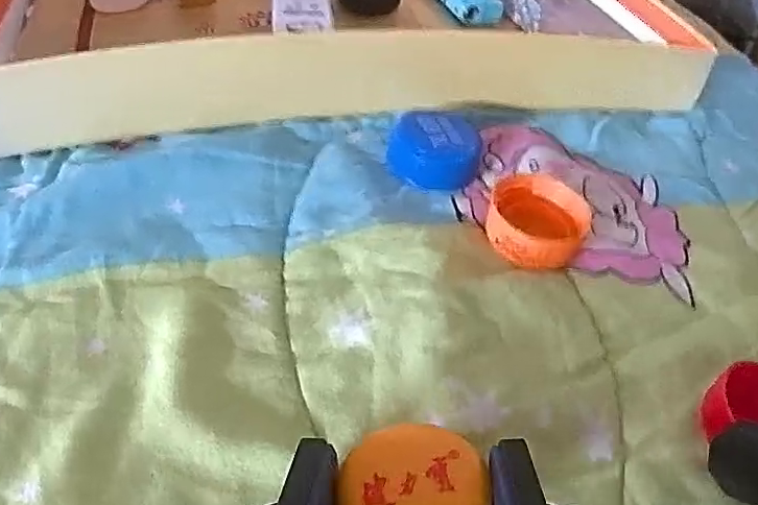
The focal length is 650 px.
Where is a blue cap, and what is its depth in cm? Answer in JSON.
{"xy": [431, 148], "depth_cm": 19.4}
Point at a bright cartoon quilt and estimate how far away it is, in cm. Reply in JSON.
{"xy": [115, 329], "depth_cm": 14.5}
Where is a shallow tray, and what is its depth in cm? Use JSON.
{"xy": [324, 97], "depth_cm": 20.9}
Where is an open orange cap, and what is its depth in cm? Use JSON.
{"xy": [536, 224], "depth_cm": 19.3}
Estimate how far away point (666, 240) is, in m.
0.204
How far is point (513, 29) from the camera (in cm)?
29.4
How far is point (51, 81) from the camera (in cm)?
16.7
